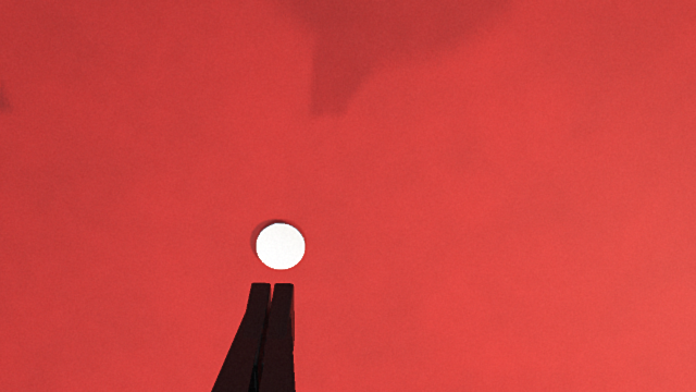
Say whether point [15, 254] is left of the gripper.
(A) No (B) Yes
B
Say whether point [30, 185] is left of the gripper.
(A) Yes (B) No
A
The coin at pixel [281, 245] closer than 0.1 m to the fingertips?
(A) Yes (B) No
A
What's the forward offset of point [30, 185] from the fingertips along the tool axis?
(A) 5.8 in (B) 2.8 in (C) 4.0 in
B
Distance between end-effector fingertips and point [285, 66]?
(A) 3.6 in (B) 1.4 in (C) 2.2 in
A
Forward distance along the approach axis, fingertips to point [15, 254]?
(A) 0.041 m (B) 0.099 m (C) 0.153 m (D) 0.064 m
D
